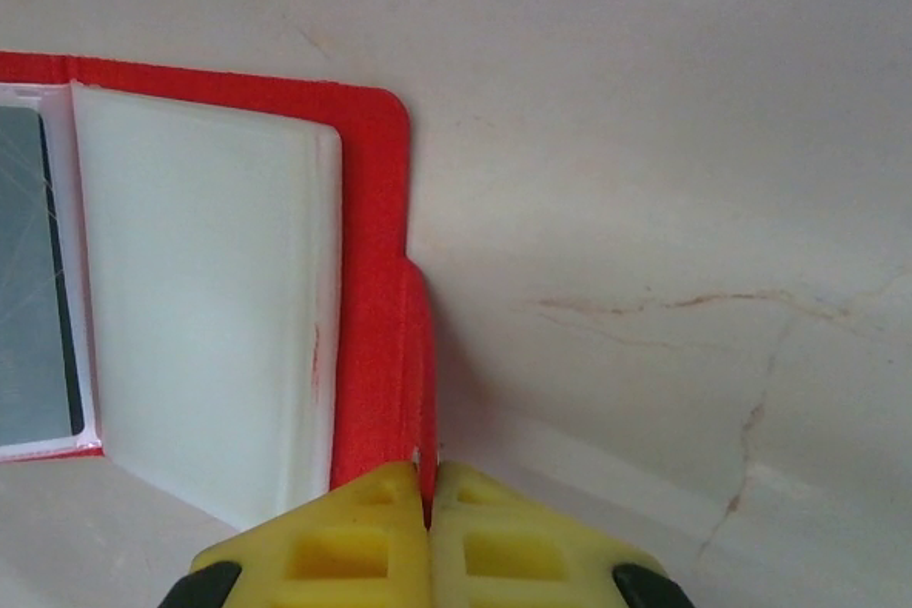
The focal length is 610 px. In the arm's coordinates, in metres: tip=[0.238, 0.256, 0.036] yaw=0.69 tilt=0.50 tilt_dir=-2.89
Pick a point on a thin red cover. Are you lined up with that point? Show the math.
Thin red cover: pixel (385, 373)
Going straight down, the gripper lands at: (483, 428)
Offset right in the image ~ -0.020 m
Offset up in the image ~ 0.007 m
Image right, in the arm's axes = (cos(yaw), sin(yaw)) = (cos(0.69), sin(0.69)) = (0.771, 0.637)
Image up, in the arm's axes = (-sin(yaw), cos(yaw)) = (-0.637, 0.771)
Move = offset right * image right + offset up * image up = -0.020 * (0.771, 0.637) + 0.007 * (-0.637, 0.771) = (-0.020, -0.007) m
New position = tip + move = (0.238, 0.256) + (-0.020, -0.007) = (0.218, 0.249) m
Distance to move = sqrt((-0.020)**2 + (-0.007)**2) = 0.021 m
Lined up (within 0.02 m)? 0.021 >= 0.02, so no
